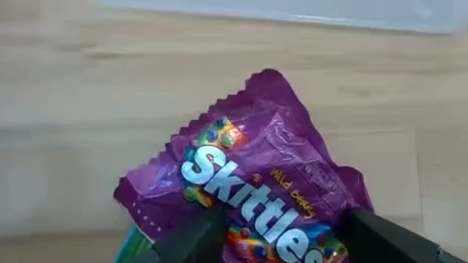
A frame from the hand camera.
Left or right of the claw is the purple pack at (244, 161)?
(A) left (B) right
A
